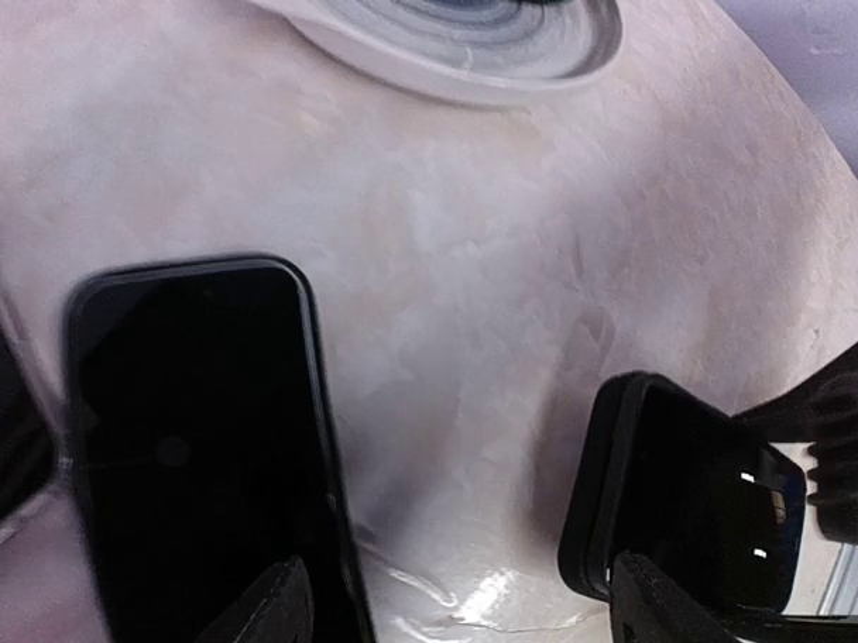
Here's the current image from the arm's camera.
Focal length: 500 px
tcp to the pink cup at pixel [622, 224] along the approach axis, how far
I can't find the pink cup in this picture.
gap between jaw tips and the white saucer at pixel [464, 50]?
The gap is 7.8 in.
